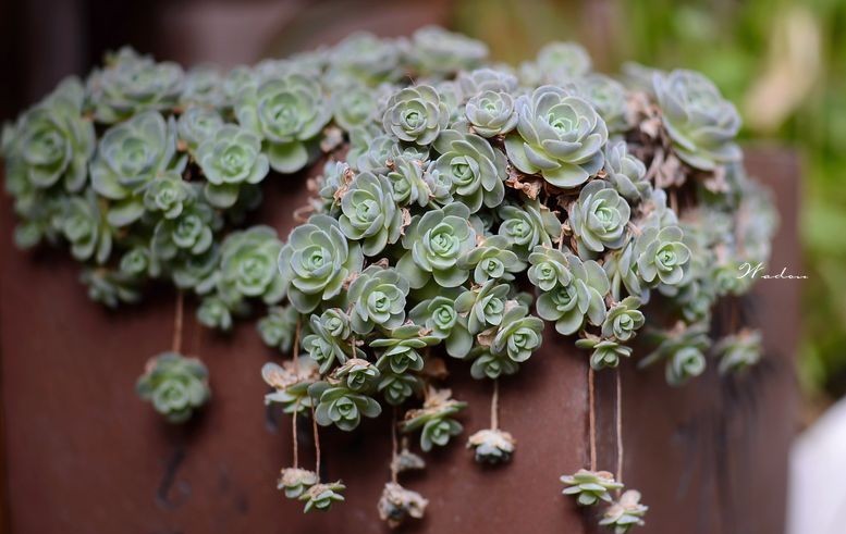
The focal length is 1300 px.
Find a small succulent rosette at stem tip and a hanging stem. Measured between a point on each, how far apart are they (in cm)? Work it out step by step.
Small succulent rosette at stem tip: pixel (174, 385), depth ≈ 48.0 cm
Hanging stem: pixel (620, 425), depth ≈ 44.6 cm
Offset across the image ≈ 16.0 cm
Depth offset = 48.0 − 44.6 = 3.4 cm
Total distance = √(offset across the image² + depth offset²) = √(16.0² + 3.4²) = 16.4 cm
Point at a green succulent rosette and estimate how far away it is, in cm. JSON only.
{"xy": [133, 162], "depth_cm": 47.1}
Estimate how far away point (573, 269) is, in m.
0.420
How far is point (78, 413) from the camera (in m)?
0.523
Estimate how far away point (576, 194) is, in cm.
43.2
